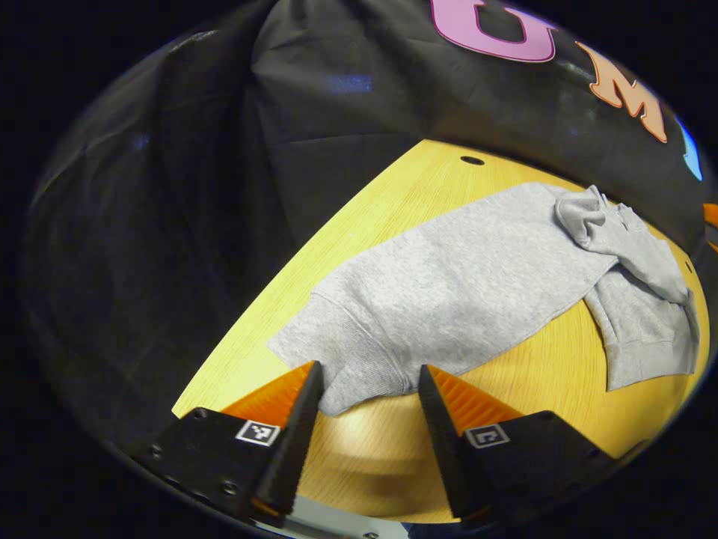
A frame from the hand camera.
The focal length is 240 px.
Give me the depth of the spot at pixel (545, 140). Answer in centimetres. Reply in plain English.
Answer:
35.8 centimetres.
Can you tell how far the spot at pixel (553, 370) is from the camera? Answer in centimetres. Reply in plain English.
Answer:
Maybe 12.2 centimetres.
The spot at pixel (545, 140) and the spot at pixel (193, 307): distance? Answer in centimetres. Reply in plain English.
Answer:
That's roughly 90.9 centimetres.
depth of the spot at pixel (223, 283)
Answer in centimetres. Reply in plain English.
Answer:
Depth: 49.4 centimetres.
